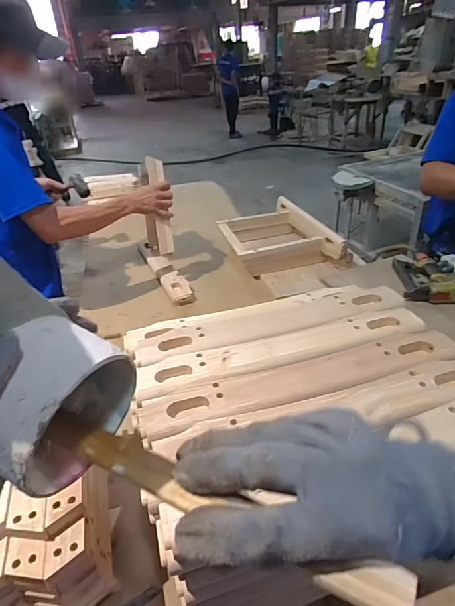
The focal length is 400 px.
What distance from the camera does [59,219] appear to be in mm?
1052

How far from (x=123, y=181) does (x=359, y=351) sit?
1.740 meters

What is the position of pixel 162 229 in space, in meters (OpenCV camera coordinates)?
(-0.201, -0.228, 1.231)

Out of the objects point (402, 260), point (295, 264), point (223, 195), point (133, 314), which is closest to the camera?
point (402, 260)

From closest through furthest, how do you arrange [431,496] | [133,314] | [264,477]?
[264,477] → [431,496] → [133,314]

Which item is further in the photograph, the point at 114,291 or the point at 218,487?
the point at 114,291

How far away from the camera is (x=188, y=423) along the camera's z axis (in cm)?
53.0

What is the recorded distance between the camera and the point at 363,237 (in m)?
2.800

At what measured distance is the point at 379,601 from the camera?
6.10 inches

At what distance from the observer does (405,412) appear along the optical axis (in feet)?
1.726

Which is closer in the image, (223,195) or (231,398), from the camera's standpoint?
(231,398)

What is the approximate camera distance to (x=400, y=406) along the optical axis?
0.534 m

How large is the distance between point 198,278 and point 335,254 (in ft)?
1.500

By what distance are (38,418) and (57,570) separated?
38.9 centimetres

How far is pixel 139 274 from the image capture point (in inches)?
54.26

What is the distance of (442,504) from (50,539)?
45.3 centimetres

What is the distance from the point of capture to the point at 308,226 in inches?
56.40

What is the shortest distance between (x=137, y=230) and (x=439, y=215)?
114.7 cm

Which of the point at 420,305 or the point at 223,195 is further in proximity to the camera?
the point at 223,195

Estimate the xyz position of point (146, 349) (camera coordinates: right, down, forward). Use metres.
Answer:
(-0.134, 0.078, 0.666)

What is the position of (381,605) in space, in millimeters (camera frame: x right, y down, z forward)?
(59, 117, 154)

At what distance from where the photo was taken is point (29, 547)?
471 millimetres

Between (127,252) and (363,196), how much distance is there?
5.910 ft
